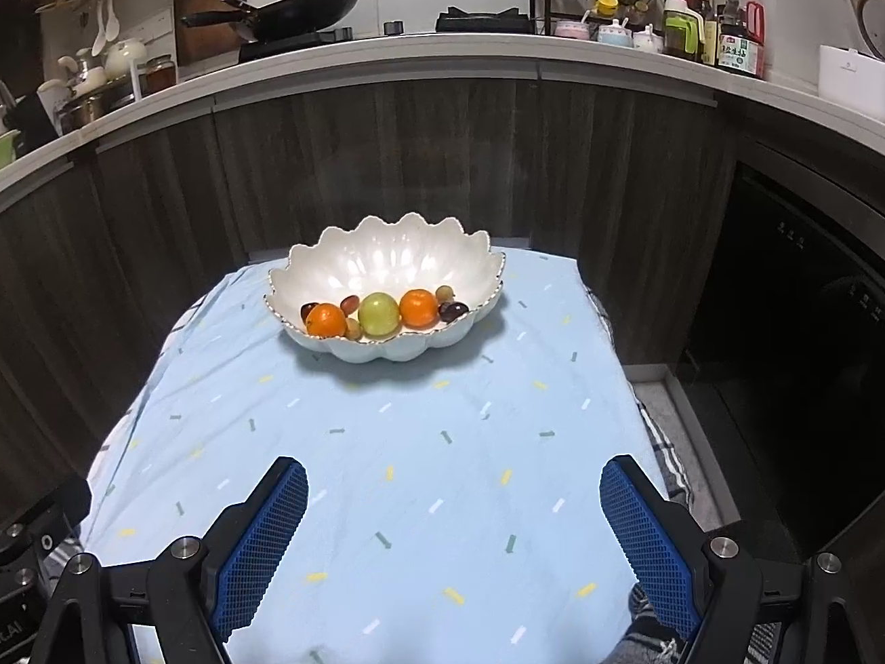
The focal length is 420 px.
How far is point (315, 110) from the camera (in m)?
0.620
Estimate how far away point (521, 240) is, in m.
0.793
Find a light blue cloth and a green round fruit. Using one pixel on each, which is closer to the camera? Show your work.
Light blue cloth: at (453, 580), depth: about 26.4 cm
Green round fruit: at (377, 314), depth: about 45.7 cm
Compare the depths: 26.4 < 45.7
Closer: light blue cloth
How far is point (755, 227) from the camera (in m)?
0.593
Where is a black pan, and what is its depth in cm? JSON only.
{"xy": [313, 11], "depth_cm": 65.7}
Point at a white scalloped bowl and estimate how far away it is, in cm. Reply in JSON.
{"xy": [381, 256], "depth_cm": 58.5}
